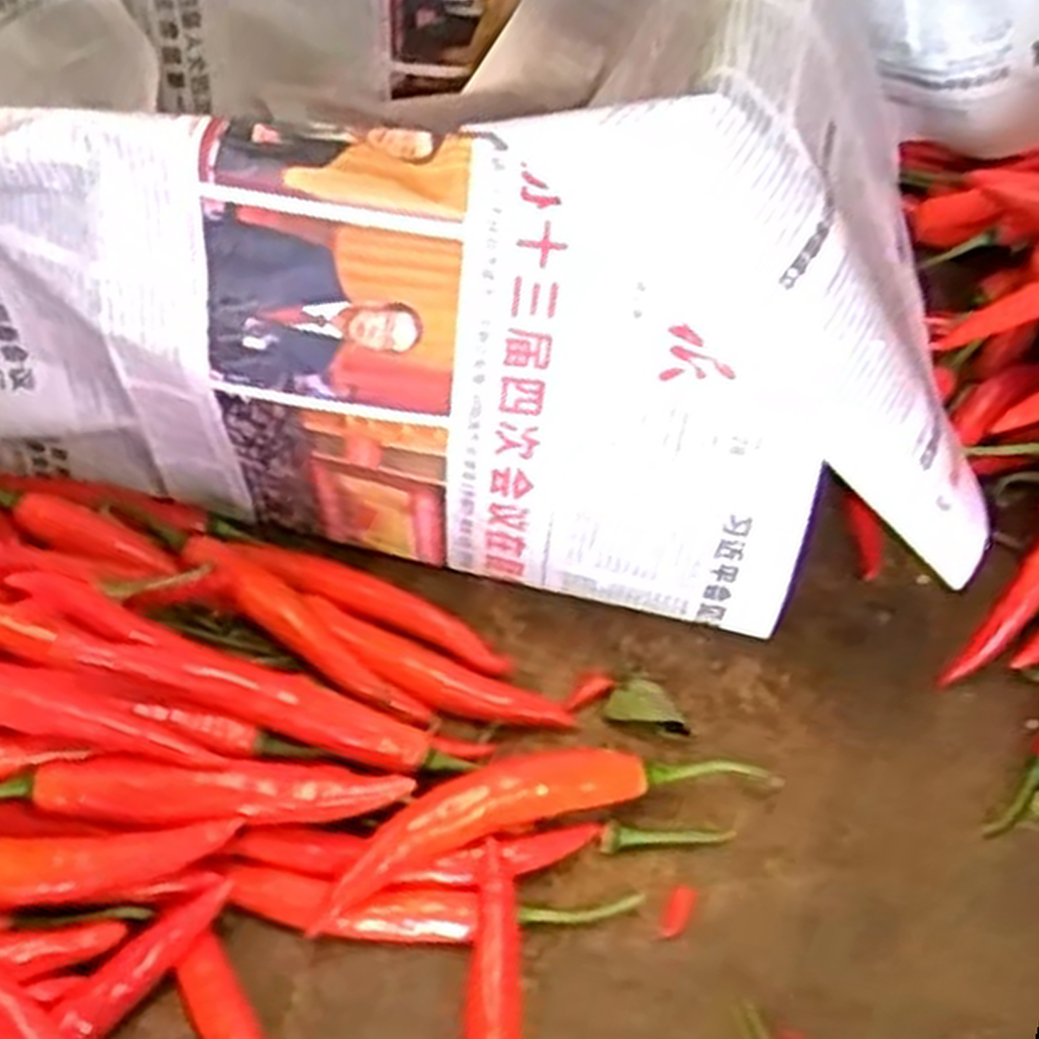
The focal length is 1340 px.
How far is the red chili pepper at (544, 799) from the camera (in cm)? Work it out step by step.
Edges: (305, 931), (758, 768)
Actual span ≈ 18.9 cm
Span in pixels = √((758 - 305)² + (931 - 768)²) = 481 px
Depth = focal length · actual span / span in pixels = 1340 · 18.9 / 481 = 52.7 cm
